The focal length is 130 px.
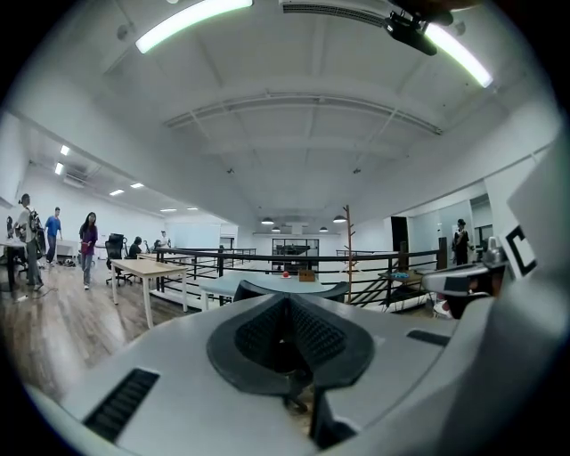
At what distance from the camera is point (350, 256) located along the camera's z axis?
1646 mm

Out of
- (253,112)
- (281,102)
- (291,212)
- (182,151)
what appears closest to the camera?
(281,102)

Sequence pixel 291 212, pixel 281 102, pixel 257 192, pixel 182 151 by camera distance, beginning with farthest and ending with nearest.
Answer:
pixel 291 212, pixel 257 192, pixel 182 151, pixel 281 102

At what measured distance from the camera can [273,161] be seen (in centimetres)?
394.7

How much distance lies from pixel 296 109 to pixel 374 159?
292.0cm

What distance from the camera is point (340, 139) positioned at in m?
2.916

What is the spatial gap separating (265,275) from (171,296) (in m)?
2.159

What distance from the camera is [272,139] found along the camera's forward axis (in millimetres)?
3050

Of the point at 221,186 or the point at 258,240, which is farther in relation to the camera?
the point at 258,240

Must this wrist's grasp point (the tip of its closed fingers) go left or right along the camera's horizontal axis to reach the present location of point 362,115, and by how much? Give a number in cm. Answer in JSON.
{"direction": "right", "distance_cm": 161.5}

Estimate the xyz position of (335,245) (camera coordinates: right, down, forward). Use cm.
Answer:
(328.4, 122.1, 836.8)

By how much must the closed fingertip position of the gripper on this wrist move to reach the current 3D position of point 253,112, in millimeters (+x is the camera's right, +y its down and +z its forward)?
(-640, -2356, 2078)

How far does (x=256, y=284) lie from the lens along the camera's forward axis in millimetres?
1382

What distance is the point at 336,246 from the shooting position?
27.431 feet

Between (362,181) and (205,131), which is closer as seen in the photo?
(205,131)

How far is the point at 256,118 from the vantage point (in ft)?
7.749

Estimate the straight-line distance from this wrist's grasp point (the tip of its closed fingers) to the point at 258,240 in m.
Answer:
8.108

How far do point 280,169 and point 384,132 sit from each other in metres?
3.233

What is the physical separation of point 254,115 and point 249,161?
5.648 feet

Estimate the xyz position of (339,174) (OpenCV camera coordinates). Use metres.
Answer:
(1.990, -1.906, 4.480)

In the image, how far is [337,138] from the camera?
2.888 m

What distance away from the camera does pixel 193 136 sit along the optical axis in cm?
259.2

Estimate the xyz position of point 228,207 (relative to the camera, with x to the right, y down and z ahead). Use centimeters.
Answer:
(-228.8, -76.1, 519.0)

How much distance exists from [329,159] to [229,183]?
12.263ft

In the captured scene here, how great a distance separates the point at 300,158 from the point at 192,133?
2997 millimetres

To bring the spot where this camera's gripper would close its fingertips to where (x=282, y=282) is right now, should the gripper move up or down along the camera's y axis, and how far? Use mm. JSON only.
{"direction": "down", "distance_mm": 600}
